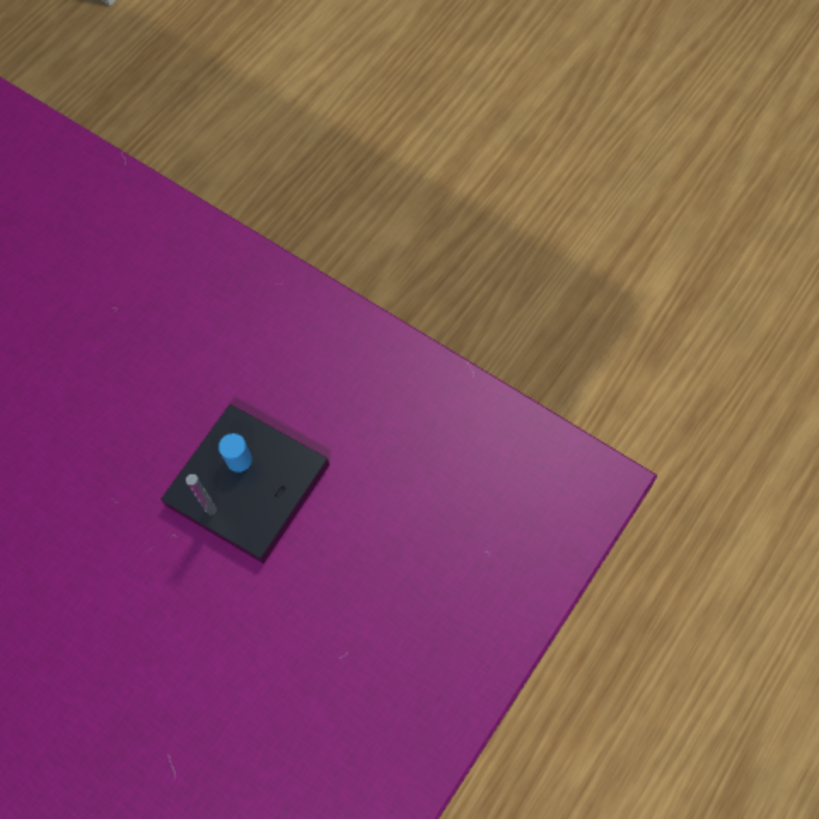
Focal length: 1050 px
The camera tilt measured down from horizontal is 66 degrees.
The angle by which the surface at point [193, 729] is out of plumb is 90 degrees.
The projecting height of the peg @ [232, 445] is 2.7 centimeters.
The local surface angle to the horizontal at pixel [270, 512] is 0 degrees.
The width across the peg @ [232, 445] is 1.8 centimeters.
